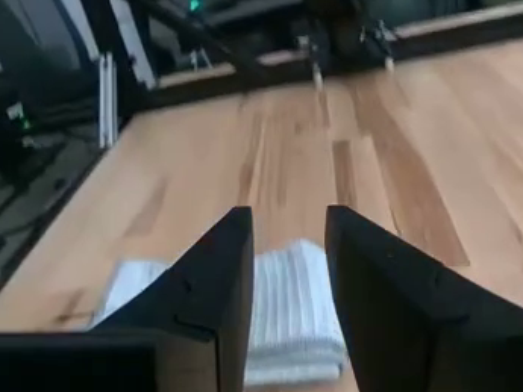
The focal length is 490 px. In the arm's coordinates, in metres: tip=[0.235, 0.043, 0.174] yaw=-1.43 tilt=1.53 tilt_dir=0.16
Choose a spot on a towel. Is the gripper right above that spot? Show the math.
Towel: at (297, 350)
Where the gripper would land: below the image
Offset right in the image ≈ -0.027 m
Offset up in the image ≈ 0.129 m
Image right, in the arm's axes = (cos(yaw), sin(yaw)) = (cos(-1.43), sin(-1.43)) = (0.140, -0.990)
Image up, in the arm's axes = (-sin(yaw), cos(yaw)) = (0.990, 0.140)
Move = offset right × image right + offset up × image up = -0.027 × (0.140, -0.990) + 0.129 × (0.990, 0.140) = (0.124, 0.045) m
Goal = tip + move = (0.235, 0.043) + (0.124, 0.045) = (0.359, 0.088) m
Length of the move = √(0.124² + 0.045²) = 0.132 m
Lined up (within 0.02 m)? 0.132 ≥ 0.02, so no
